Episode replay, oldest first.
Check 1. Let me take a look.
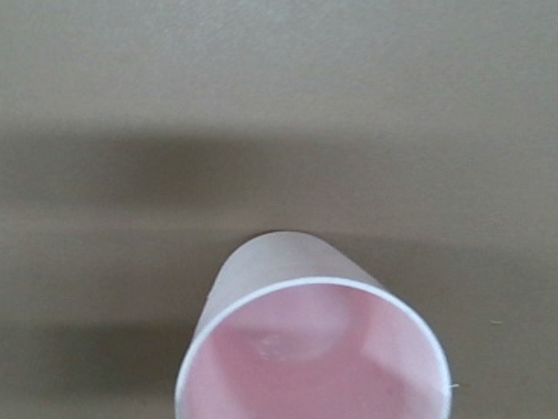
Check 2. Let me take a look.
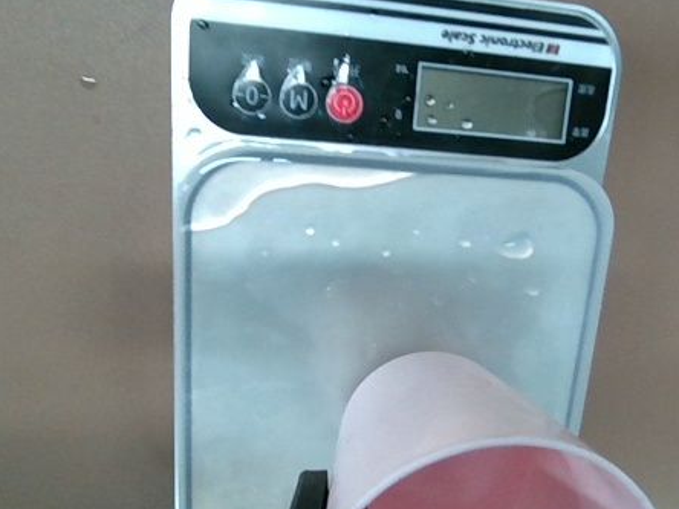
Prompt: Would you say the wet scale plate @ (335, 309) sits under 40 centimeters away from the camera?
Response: yep

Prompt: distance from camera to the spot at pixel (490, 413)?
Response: 12.6 centimeters

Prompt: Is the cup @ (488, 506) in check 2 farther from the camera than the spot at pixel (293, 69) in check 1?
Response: nope

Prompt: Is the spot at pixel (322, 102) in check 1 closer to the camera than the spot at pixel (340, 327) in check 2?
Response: nope

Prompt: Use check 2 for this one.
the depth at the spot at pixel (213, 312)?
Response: 19.0 centimeters

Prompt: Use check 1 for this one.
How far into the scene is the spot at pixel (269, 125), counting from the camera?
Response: 22.6 centimeters

